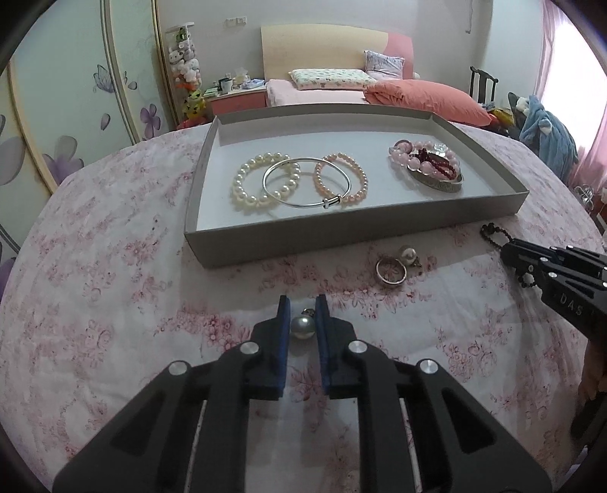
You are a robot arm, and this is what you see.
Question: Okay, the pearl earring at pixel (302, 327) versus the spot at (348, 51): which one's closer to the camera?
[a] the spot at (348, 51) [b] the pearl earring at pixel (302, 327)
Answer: [b] the pearl earring at pixel (302, 327)

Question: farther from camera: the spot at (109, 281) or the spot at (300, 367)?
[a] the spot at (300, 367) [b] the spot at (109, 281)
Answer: [b] the spot at (109, 281)

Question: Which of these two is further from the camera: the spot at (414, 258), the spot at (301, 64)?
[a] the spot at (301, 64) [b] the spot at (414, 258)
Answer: [a] the spot at (301, 64)

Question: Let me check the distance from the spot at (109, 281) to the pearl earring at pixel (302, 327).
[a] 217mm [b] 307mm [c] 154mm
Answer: [c] 154mm

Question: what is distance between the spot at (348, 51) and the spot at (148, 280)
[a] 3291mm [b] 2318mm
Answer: [b] 2318mm

